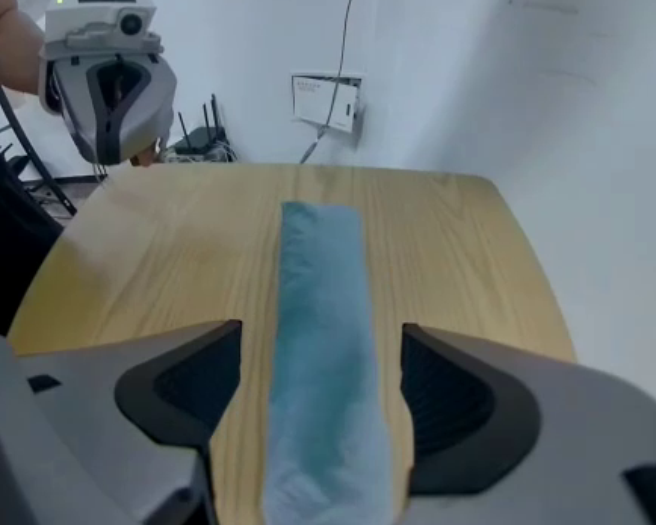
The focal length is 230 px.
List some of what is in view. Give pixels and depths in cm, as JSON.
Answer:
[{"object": "umbrella", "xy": [322, 285], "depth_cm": 20.6}]

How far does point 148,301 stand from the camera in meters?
0.190

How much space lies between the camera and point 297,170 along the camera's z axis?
29.9 cm

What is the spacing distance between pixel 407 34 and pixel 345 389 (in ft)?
2.630

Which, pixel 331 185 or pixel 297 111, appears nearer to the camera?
pixel 331 185

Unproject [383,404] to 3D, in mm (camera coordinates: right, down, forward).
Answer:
(41, 109, 165)

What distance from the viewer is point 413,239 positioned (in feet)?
0.812

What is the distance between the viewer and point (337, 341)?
18.4 centimetres

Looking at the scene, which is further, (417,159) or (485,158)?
(417,159)

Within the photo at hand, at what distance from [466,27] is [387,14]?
0.496 m

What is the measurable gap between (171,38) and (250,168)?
1.058 m

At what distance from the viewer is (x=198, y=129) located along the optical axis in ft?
3.170

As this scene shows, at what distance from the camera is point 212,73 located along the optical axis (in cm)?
73.1

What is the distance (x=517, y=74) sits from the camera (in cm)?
18.5

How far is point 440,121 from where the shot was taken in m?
0.396

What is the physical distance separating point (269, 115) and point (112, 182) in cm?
83.8

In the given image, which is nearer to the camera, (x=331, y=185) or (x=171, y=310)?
(x=171, y=310)

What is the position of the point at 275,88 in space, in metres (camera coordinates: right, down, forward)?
(-0.226, -0.737, 0.786)
